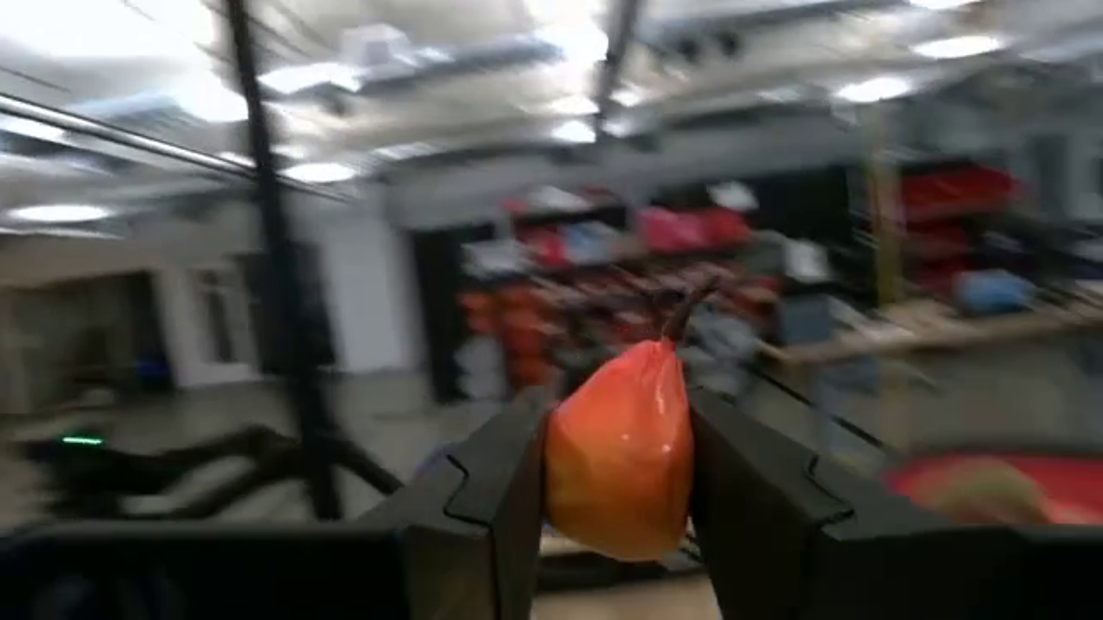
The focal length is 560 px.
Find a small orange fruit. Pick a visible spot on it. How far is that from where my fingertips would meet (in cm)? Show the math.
Where the fingertips would meet: at (608, 407), depth ≈ 10.9 cm
Small orange fruit: at (621, 452), depth ≈ 9.0 cm
Ahead = object depth − fingertip depth = 9.0 − 10.9 = -1.9 cm
Right of the fingertips ≈ 0.0 cm
Down from the fingertips ≈ 0.4 cm
Total distance = √(ahead² + right² + down²) = √((-1.9)² + 0.0² + 0.4²) = 1.9 cm
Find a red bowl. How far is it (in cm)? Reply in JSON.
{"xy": [991, 488], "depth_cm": 33.6}
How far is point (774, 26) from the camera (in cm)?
397.2
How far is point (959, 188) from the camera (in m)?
4.53
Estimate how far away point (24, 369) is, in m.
4.50
